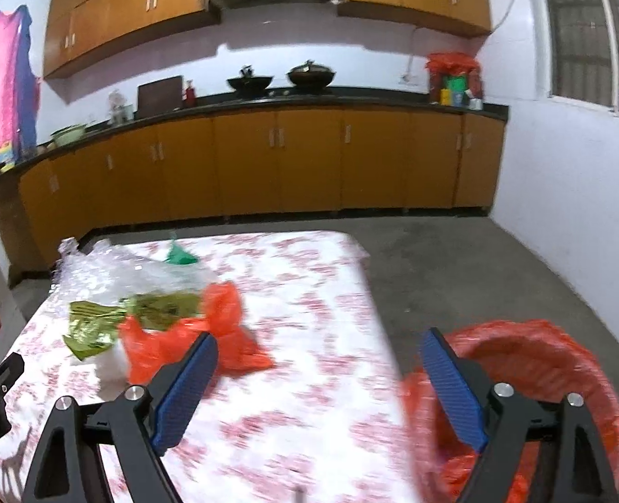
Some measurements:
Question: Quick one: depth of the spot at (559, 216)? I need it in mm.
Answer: About 1124mm.

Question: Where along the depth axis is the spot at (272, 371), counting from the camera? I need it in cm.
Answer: Around 25.8cm.

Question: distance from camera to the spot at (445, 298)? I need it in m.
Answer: About 1.097m.

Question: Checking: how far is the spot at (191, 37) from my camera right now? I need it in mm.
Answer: I'd say 1589mm.

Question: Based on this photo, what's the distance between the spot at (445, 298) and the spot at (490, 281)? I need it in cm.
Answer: It's about 31.9cm.

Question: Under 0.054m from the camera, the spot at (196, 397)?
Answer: No

